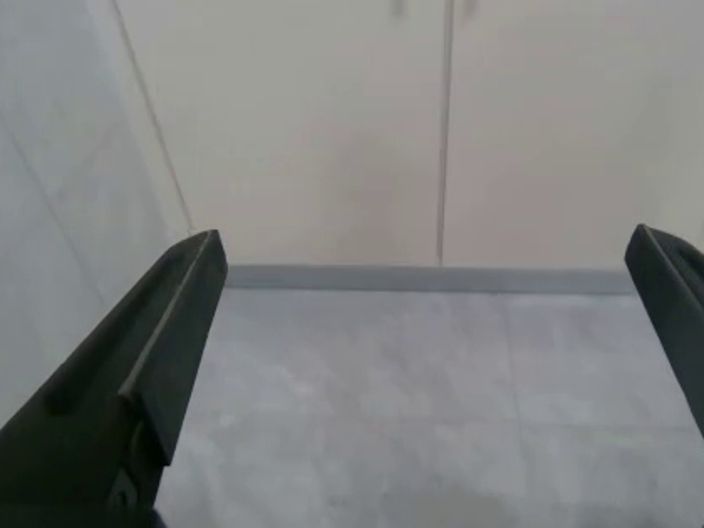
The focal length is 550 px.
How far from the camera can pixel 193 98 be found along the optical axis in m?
0.730

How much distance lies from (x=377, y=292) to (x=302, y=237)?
209 mm

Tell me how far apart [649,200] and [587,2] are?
0.317 meters

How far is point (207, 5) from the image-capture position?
648 millimetres

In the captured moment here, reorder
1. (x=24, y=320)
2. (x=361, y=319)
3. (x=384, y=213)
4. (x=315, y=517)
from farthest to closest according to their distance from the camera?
(x=361, y=319)
(x=384, y=213)
(x=315, y=517)
(x=24, y=320)

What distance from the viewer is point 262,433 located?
2.660 feet

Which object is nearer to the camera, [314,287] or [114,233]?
[114,233]

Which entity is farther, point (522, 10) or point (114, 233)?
point (114, 233)

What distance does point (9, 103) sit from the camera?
55.1 centimetres

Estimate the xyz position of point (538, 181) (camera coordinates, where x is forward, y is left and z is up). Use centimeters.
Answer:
(77.2, -26.9, 11.8)

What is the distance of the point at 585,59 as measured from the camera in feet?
2.125

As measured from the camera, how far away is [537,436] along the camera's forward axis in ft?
2.532

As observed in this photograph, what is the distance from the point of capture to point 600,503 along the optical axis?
694 millimetres

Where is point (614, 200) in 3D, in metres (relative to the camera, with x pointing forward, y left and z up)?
(0.782, -0.387, 0.094)

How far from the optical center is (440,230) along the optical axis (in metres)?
0.850

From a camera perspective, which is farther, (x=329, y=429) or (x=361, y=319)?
(x=361, y=319)

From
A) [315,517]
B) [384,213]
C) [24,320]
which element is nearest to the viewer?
[24,320]

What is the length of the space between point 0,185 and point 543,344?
775mm

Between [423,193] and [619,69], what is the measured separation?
30.3 centimetres

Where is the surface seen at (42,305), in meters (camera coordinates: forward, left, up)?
(0.605, 0.328, -0.045)

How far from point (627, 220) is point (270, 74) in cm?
55.9

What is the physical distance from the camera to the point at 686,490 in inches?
27.36

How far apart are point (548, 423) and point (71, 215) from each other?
2.261 ft
